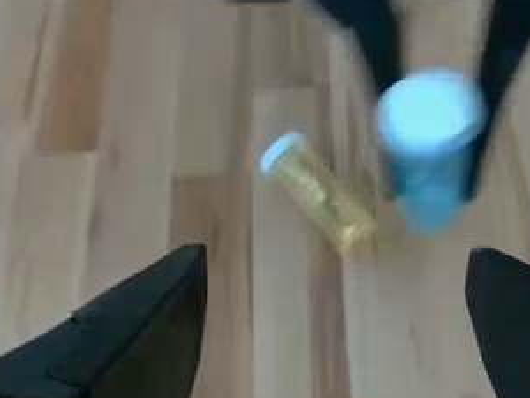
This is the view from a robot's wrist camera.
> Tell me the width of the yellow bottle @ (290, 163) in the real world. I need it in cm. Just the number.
2.3
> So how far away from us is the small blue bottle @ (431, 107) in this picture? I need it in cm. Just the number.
16.8
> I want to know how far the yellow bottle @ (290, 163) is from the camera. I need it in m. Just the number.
0.285
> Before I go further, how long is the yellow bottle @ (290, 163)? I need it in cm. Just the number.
6.3
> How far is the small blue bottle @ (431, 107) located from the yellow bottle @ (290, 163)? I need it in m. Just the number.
0.126
